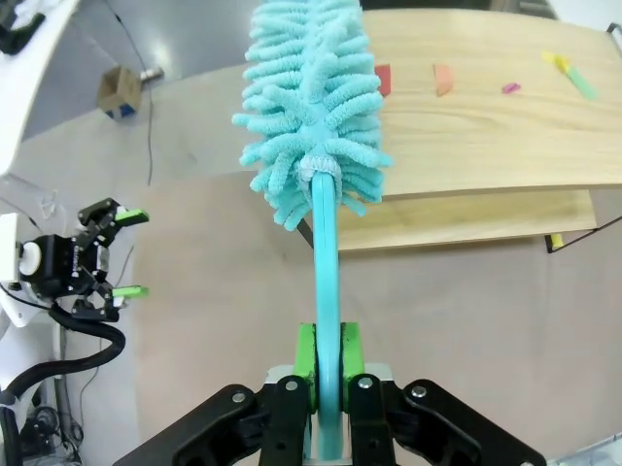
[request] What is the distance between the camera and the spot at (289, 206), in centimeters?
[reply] Maybe 15.8cm.
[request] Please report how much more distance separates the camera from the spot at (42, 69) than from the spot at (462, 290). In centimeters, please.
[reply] Approximately 32.5cm.
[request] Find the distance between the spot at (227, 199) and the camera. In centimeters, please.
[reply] Depth: 66.6cm.
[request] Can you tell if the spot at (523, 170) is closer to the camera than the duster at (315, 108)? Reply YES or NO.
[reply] NO.
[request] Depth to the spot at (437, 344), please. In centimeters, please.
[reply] It's roughly 50.9cm from the lens.
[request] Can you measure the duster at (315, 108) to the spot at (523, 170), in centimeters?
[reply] 17.2cm
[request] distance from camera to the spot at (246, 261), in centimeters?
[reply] About 62.7cm from the camera.
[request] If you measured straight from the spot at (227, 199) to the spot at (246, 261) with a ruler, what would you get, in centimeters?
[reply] That's roughly 13.0cm.
